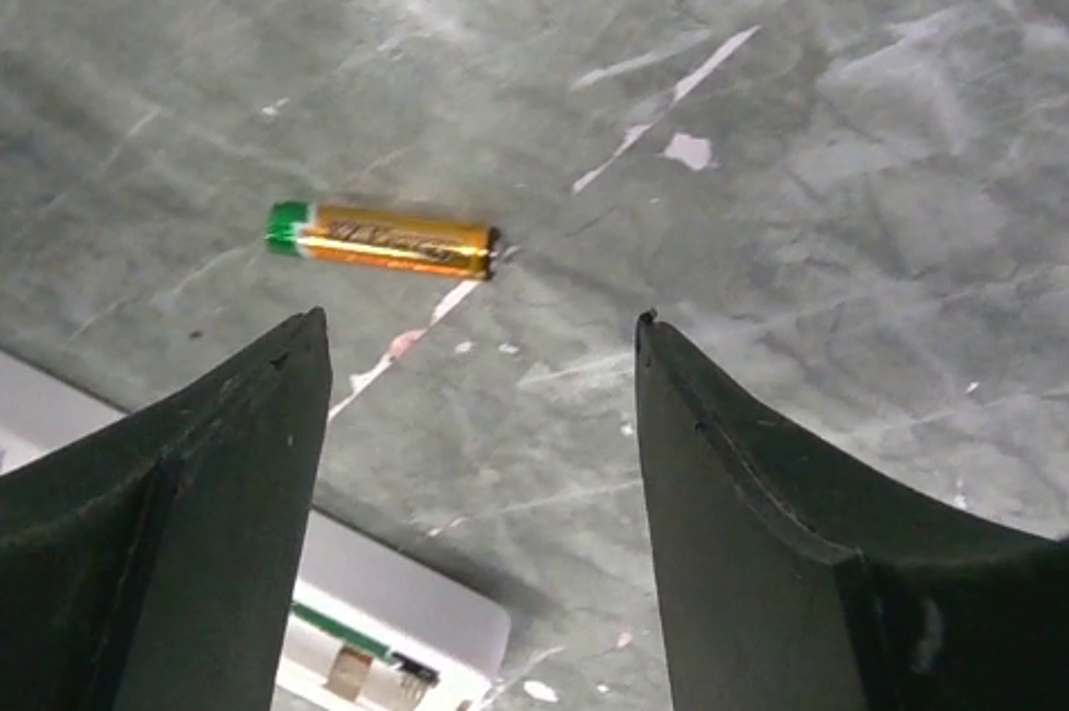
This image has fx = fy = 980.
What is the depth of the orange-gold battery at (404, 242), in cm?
18.6
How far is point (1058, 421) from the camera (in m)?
0.175
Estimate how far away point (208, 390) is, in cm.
11.1
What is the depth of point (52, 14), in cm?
18.1
